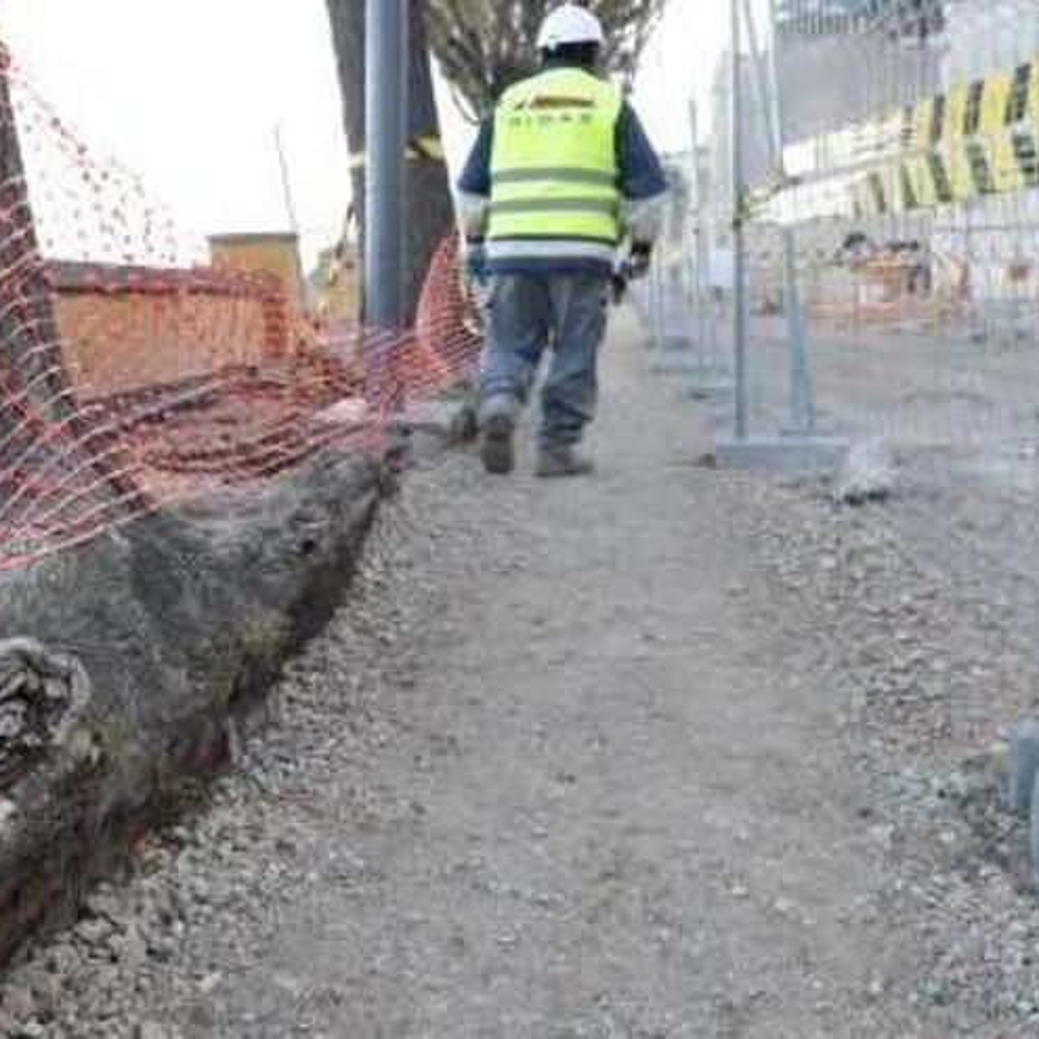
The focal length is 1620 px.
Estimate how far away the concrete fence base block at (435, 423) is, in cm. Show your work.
Edges: (392, 419), (476, 422)
True span ~ 33.2 cm
Span in the image = sqrt((476 - 392)**2 + (422 - 419)**2) = 84 px
Distance = focal length * true span / span in the image = 1620 * 33.2 / 84 = 640.3 cm
